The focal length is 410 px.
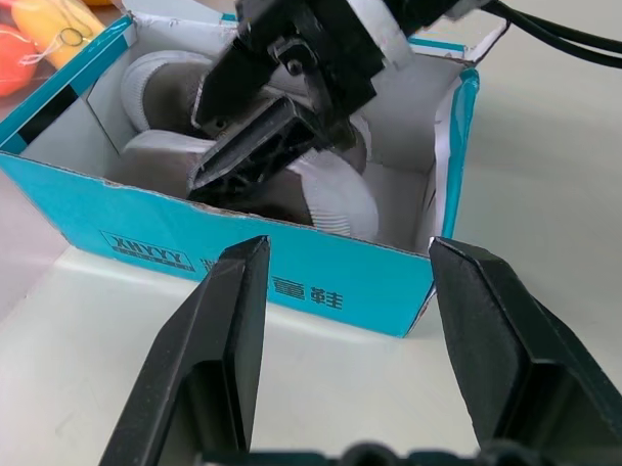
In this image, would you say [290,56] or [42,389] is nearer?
[290,56]

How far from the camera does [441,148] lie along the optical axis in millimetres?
186

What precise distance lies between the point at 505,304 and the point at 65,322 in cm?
23.4

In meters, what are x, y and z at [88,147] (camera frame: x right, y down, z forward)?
(-0.128, -0.049, 0.232)

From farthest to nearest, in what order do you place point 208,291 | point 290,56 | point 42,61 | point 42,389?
1. point 42,61
2. point 42,389
3. point 290,56
4. point 208,291

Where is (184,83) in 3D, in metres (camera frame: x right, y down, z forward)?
(-0.075, -0.089, 0.238)

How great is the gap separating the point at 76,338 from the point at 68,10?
0.27m

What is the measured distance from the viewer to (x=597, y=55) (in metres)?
0.19

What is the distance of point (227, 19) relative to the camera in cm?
23.6

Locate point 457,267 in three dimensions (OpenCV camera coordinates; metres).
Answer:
(0.031, 0.007, 0.084)

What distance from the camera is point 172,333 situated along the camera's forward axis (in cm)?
6.7

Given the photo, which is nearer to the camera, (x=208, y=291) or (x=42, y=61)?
(x=208, y=291)

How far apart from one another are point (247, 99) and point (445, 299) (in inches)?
5.42

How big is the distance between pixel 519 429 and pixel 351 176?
0.449 ft

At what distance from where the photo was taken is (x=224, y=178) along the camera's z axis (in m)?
0.18

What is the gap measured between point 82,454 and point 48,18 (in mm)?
320

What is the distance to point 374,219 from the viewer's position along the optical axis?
0.19 meters

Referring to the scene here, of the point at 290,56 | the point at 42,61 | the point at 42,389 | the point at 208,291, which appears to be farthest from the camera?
the point at 42,61

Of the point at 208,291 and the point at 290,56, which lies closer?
the point at 208,291

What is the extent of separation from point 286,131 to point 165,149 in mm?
81

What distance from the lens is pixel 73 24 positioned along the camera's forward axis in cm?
32.4

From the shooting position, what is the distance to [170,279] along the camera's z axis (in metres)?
0.23

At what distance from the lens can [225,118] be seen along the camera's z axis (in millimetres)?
194
